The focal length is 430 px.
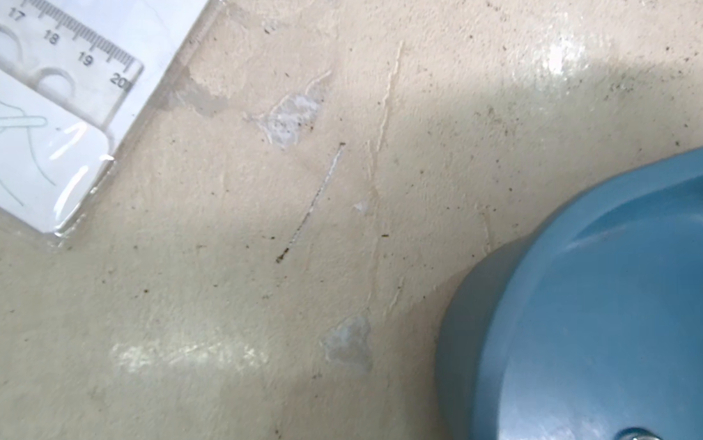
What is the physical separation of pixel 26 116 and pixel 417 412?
13.1 centimetres

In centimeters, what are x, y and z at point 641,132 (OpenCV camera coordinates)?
(10.8, -3.1, 14.7)

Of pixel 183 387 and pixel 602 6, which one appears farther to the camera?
pixel 602 6

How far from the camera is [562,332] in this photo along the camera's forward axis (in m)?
0.136

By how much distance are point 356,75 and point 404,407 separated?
101mm

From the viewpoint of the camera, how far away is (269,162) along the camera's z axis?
13.9cm

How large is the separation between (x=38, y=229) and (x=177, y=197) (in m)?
0.033

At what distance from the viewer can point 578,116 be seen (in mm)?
147

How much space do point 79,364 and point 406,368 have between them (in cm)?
9.1

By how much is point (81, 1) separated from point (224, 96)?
0.039 m

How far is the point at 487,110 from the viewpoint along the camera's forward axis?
5.70 inches

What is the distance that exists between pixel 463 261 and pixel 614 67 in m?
0.089

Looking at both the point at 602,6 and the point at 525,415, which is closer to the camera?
the point at 525,415

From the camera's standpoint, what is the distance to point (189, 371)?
0.427 feet

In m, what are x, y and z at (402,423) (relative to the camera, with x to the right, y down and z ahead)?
(0.017, 0.061, 0.131)

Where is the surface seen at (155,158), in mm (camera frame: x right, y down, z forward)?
(-54, -15, 136)

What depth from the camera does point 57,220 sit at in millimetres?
127

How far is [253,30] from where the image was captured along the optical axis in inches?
5.63

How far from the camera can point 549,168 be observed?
0.144 metres

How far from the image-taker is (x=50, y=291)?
13.1 cm
